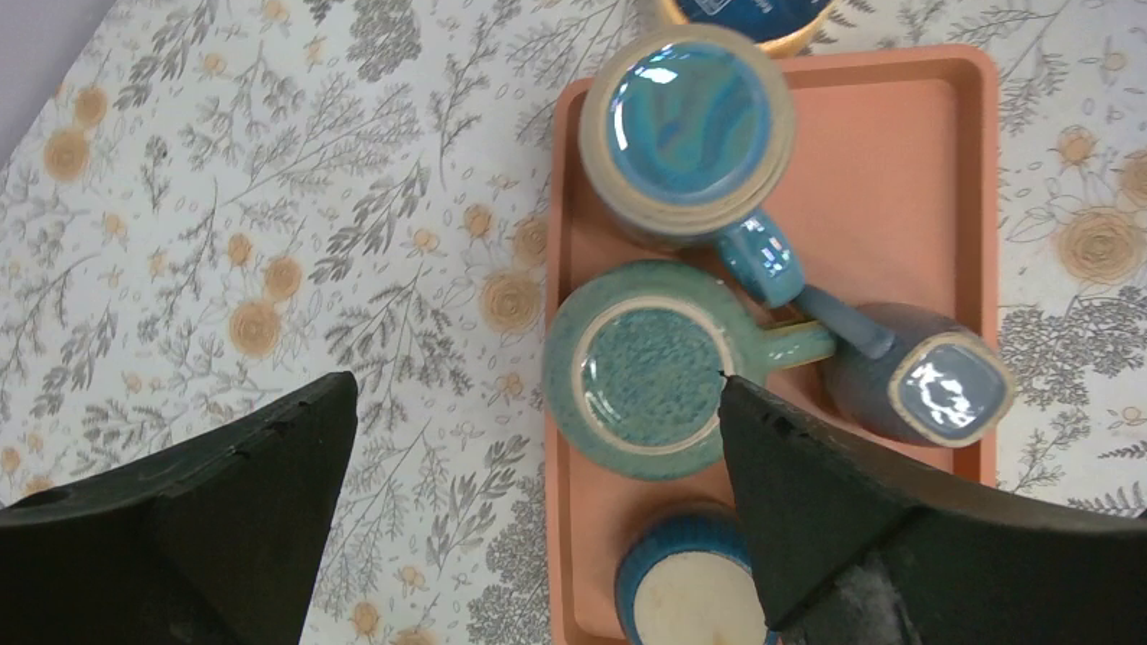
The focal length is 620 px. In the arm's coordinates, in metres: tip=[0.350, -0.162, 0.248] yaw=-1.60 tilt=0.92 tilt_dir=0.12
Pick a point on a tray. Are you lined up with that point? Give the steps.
Tray: pixel (925, 188)
Going straight down, the gripper lands at: (595, 359)
Error right in the picture ≈ 0.169 m
Error up in the picture ≈ 0.089 m
Picture right, in the arm's axes = (cos(yaw), sin(yaw)) = (cos(-1.60), sin(-1.60)) = (-0.029, -1.000)
Picture up, in the arm's axes = (-sin(yaw), cos(yaw)) = (1.000, -0.029)
Move = error right * picture right + error up * picture up = 0.169 * (-0.029, -1.000) + 0.089 * (1.000, -0.029) = (0.084, -0.172) m
Target = tip + move = (0.350, -0.162) + (0.084, -0.172) = (0.434, -0.334) m
Distance to move = sqrt(0.084^2 + (-0.172)^2) = 0.191 m
Lined up (within 0.02 m)? 0.191 >= 0.02, so no
